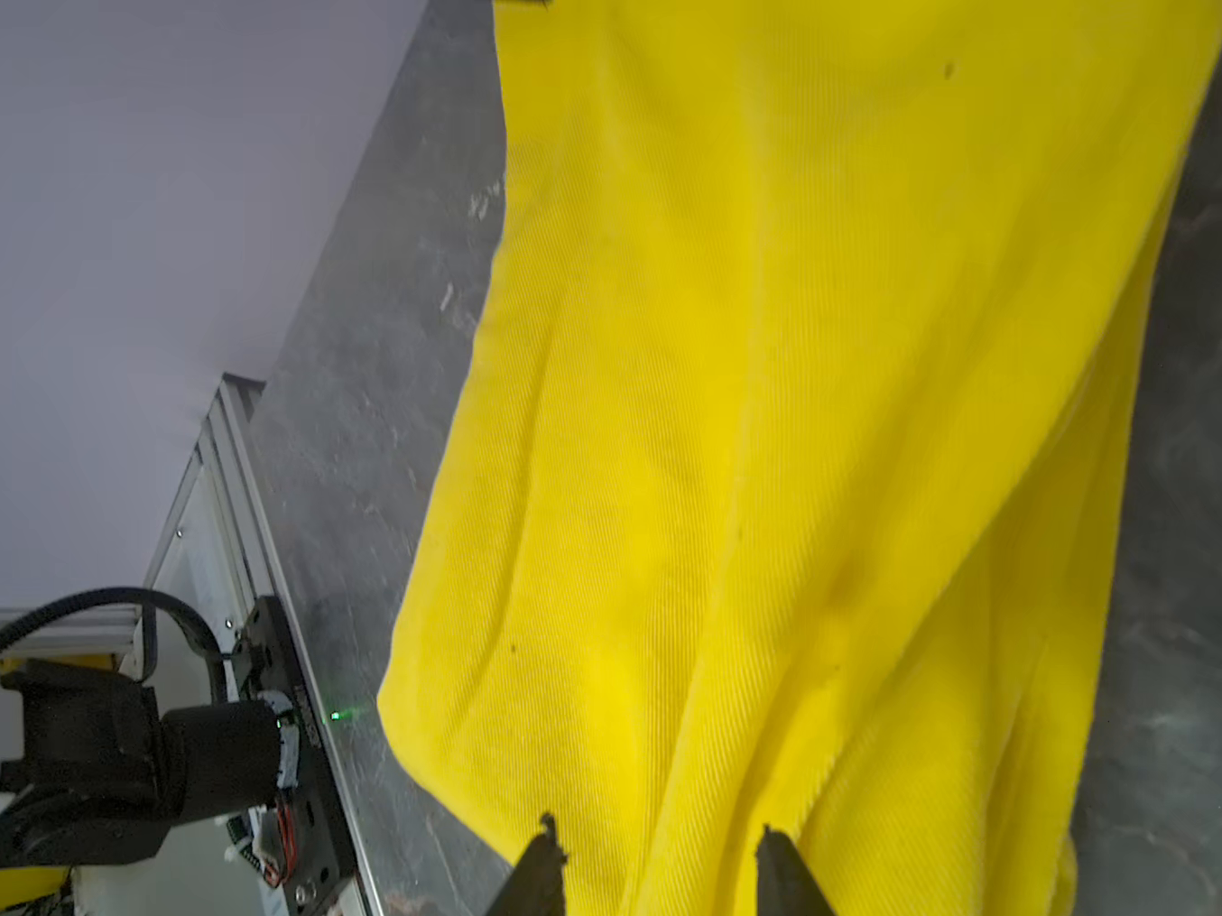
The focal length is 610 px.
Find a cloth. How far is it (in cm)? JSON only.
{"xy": [927, 302], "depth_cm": 13.8}
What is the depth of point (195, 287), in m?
0.478
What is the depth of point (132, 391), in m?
0.510
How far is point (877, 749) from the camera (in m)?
0.132
